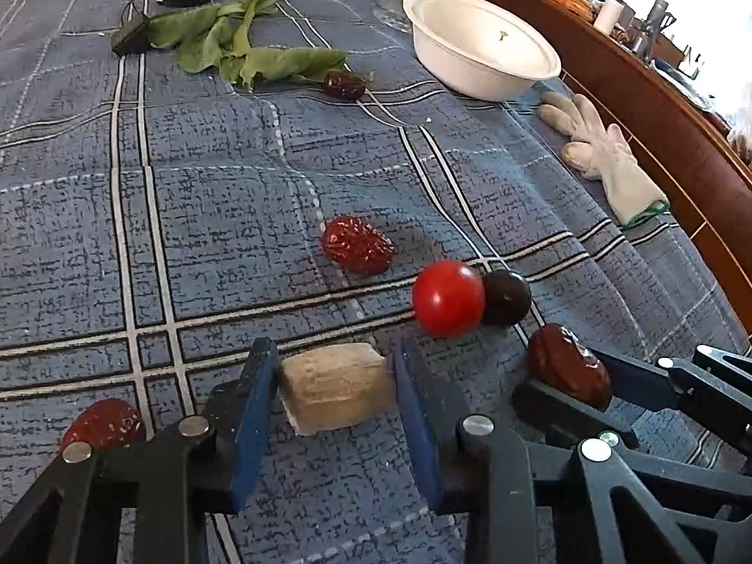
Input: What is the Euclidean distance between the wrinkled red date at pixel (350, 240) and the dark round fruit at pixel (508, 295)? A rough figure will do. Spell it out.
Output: seventy millimetres
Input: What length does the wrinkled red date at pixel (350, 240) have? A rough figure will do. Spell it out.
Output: thirty millimetres
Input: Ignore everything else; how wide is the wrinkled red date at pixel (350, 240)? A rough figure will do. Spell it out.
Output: twenty-one millimetres
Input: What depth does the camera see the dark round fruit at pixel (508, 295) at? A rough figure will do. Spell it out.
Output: one hundred fifty-five millimetres
